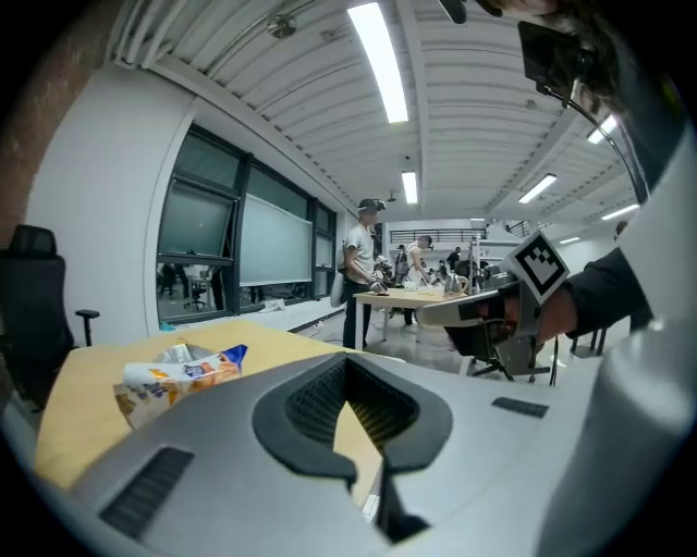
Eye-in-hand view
depth reading for the spot at (225, 184) ... 5.6 ft.
depth at the spot at (371, 162) ... 8.4 ft.
the spot at (214, 350) ↔ the spot at (225, 184) distance ... 7.6 ft.
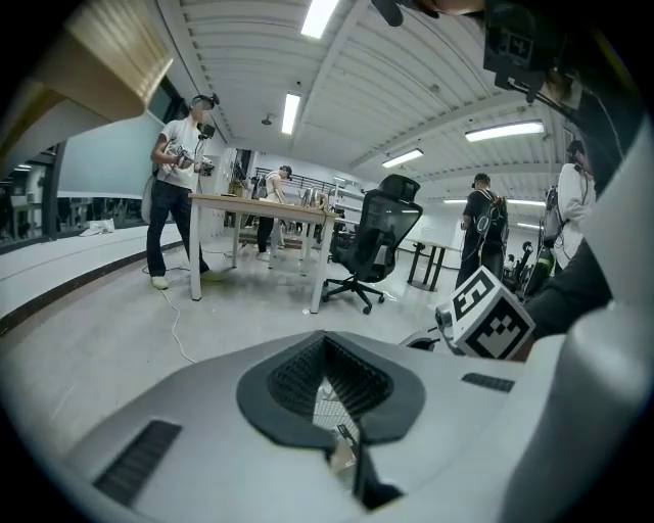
depth reading for the spot at (327, 119) ... 8.2 ft.
depth at the spot at (450, 169) ... 10.3 ft.
the spot at (366, 156) ↔ the spot at (391, 229) distance ... 12.4 ft.
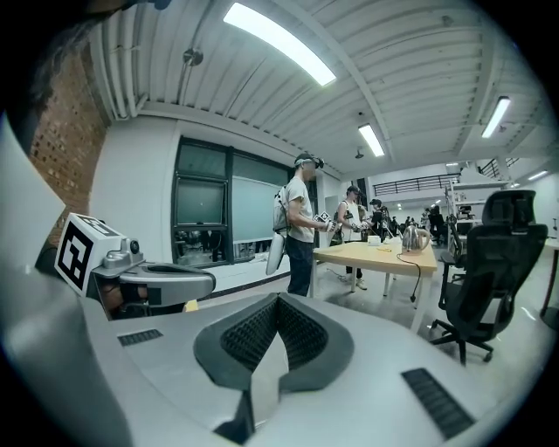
depth reading for the spot at (380, 190) ... 13.8 ft.
depth at the spot at (179, 192) ... 5.8 ft.
the spot at (287, 160) ↔ the spot at (283, 168) distance ... 0.9 ft.
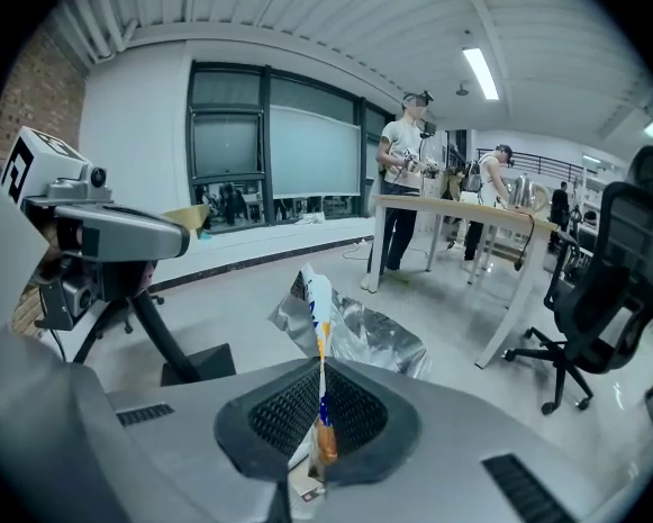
depth reading for the spot at (317, 219) ... 8.2 ft.
depth at the spot at (207, 134) ... 4.8 ft.
the spot at (261, 308) ↔ the spot at (330, 260) distance ... 3.7 ft.
